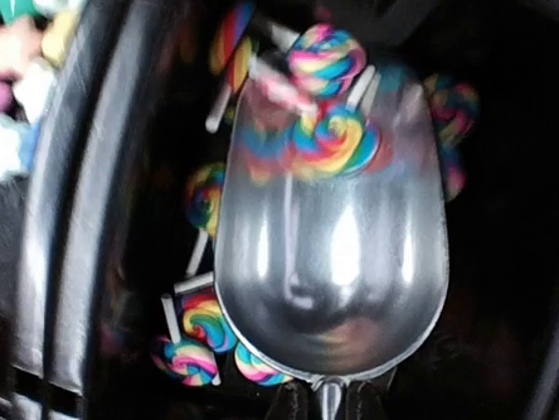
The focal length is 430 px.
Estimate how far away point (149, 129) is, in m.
0.08
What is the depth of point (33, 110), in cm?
12.7
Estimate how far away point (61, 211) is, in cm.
7.1
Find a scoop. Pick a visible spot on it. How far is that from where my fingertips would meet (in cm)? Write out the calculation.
Where the fingertips would meet: at (324, 400), depth: about 9.4 cm
Scoop: at (330, 265), depth: about 10.8 cm
Forward = object depth - fingertip depth = 10.8 - 9.4 = 1.4 cm
Right of the fingertips: about 0.1 cm
Down from the fingertips: about -3.1 cm
Distance = sqrt(forward^2 + right^2 + down^2) = sqrt(1.4^2 + 0.1^2 + (-3.1)^2) = 3.4 cm
